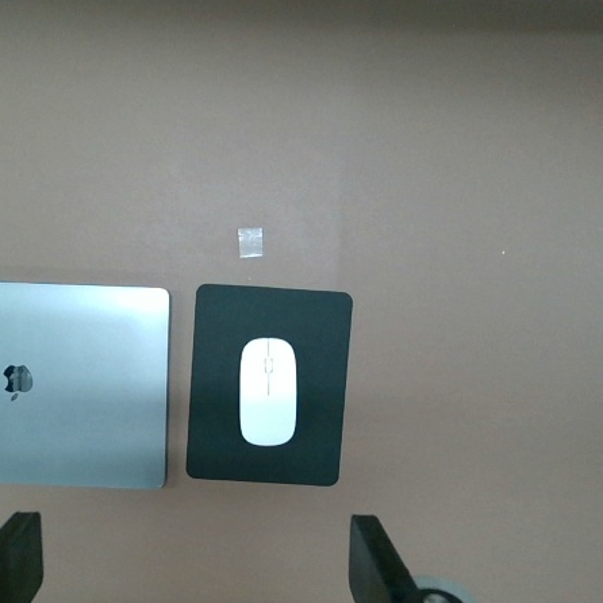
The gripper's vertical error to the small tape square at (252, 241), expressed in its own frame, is 12 centimeters up.
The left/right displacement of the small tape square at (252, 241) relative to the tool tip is 3 centimeters to the right.
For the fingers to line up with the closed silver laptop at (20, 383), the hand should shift 20 centimeters to the left.
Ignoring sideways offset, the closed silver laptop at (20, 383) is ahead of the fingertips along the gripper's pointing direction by 37 centimeters.
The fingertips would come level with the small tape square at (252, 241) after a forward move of 39 centimeters.
